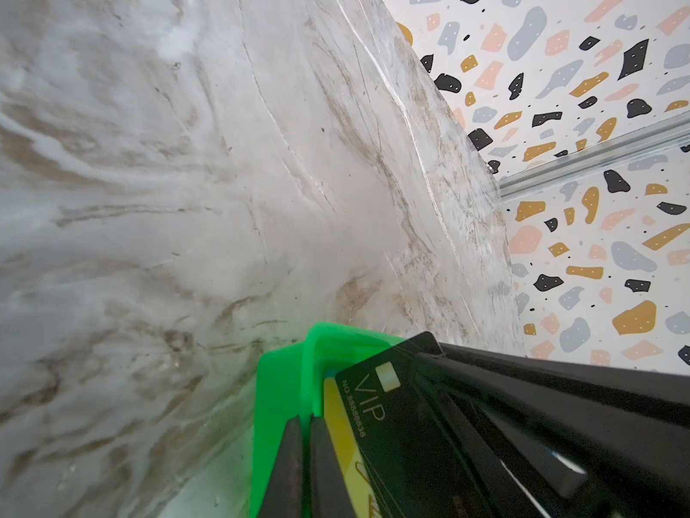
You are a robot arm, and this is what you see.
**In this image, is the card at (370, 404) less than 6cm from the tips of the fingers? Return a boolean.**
True

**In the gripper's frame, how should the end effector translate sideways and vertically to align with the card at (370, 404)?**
3.0cm to the right / 2.3cm down

